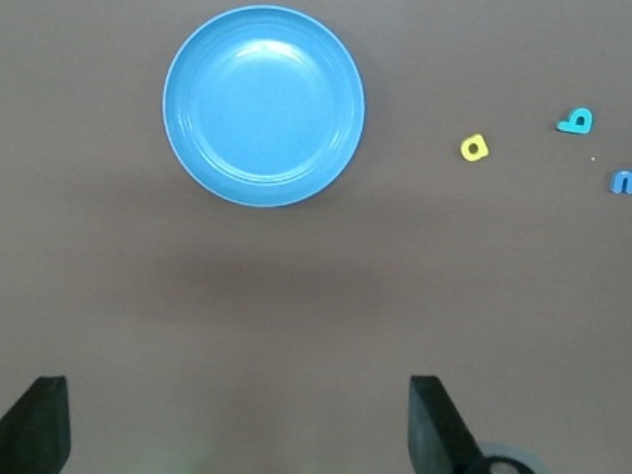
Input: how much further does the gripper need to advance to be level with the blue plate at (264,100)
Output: 430 mm.
